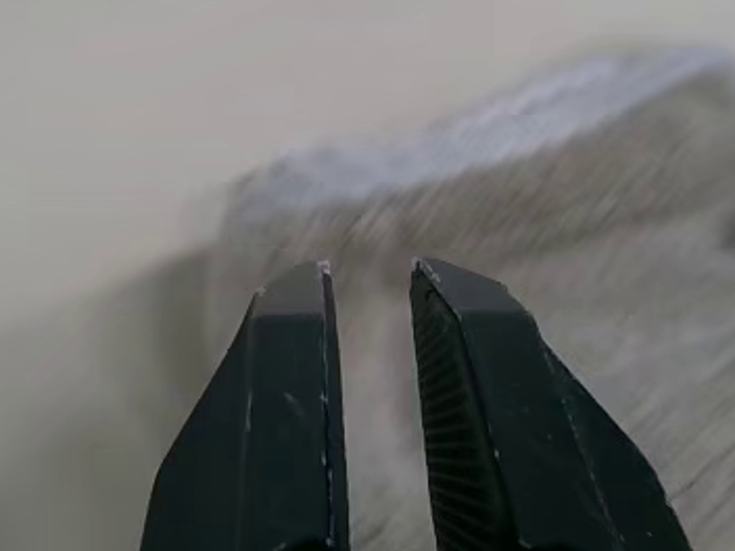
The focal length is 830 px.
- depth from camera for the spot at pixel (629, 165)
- 208mm
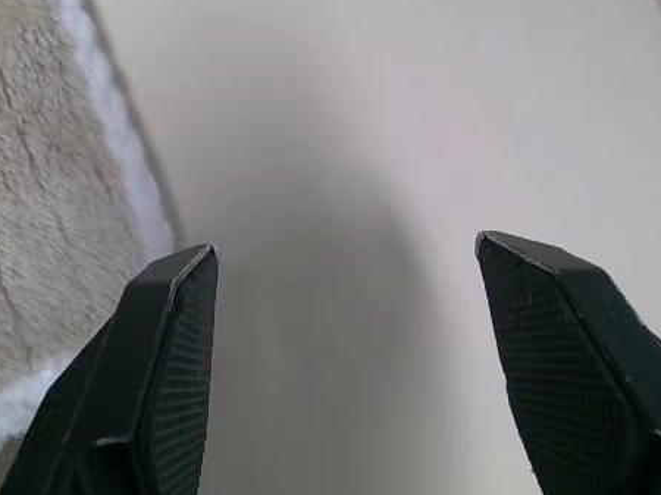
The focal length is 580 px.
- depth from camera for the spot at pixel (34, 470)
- 55mm
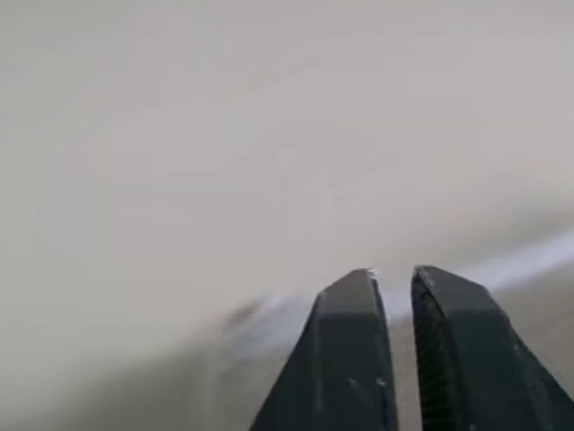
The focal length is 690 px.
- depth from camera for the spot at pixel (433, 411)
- 74mm
